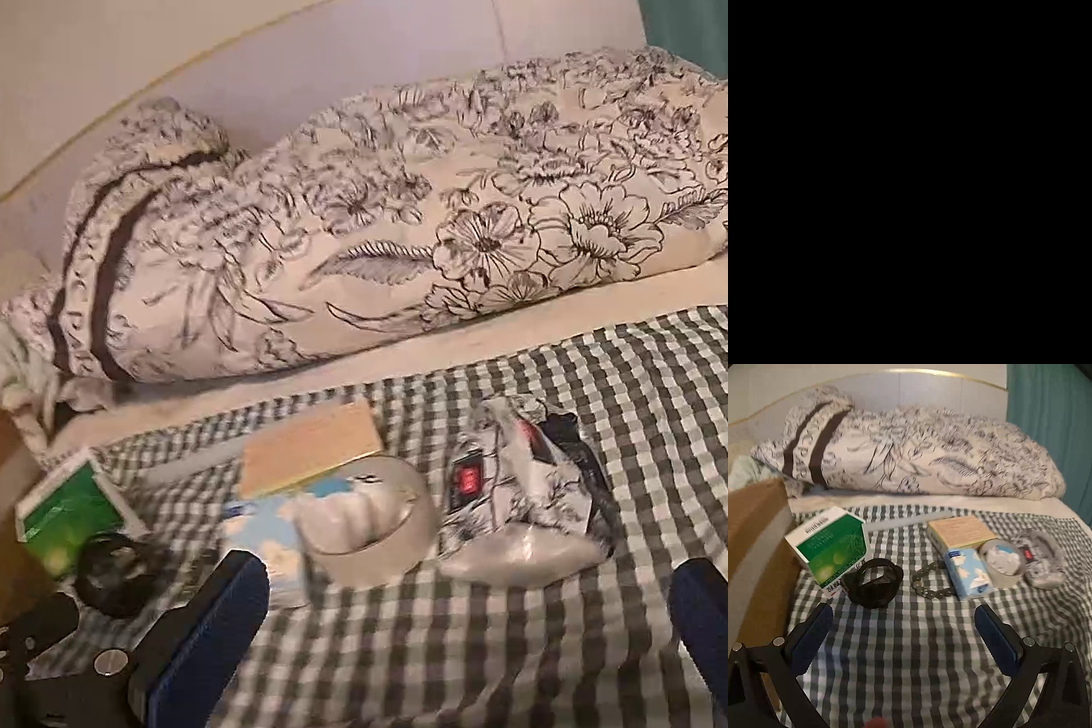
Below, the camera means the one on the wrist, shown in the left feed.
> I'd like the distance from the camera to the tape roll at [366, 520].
The depth is 25.9 cm.
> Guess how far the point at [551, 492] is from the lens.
21.2 cm, roughly.
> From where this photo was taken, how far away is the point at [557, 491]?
About 21.3 cm.
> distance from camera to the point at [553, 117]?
Approximately 58.8 cm.
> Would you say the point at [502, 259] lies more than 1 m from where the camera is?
No.
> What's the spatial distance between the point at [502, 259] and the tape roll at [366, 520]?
It's about 30.6 cm.
